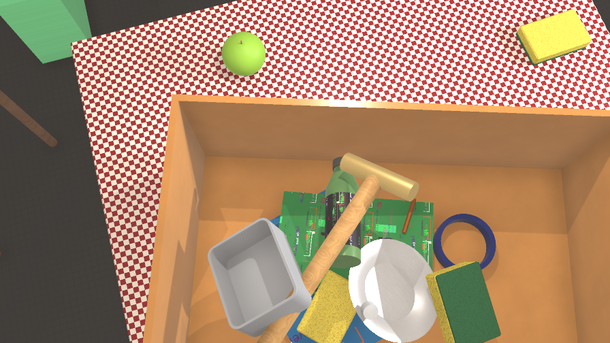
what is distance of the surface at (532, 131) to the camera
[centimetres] roughly 81.8 cm
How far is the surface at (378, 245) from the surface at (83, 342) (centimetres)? roughly 120.8 cm
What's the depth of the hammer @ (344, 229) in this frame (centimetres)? roughly 76.5 cm
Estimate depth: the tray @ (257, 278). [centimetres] roughly 78.3 cm
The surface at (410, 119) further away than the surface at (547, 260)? no
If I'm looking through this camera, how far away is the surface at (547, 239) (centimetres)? roughly 93.1 cm
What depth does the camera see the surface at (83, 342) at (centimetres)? roughly 171.4 cm
